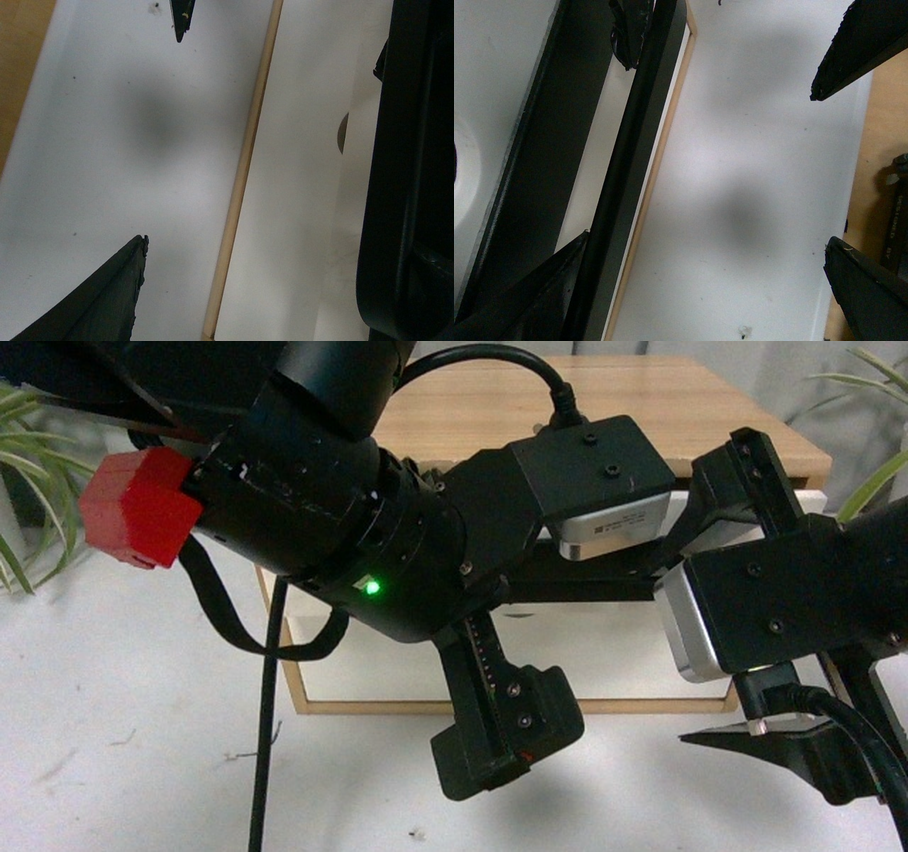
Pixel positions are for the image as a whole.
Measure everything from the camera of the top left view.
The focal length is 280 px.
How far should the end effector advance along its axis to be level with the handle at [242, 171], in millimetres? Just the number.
152
